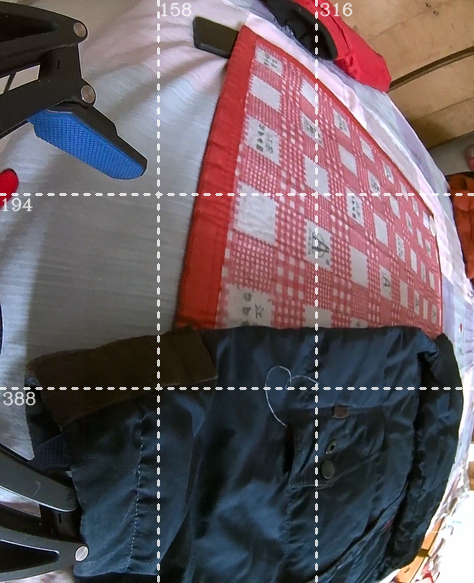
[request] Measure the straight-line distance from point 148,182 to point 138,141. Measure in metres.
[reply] 0.034 m
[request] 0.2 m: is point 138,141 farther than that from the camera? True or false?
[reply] false
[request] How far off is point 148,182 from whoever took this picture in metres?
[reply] 0.122 m
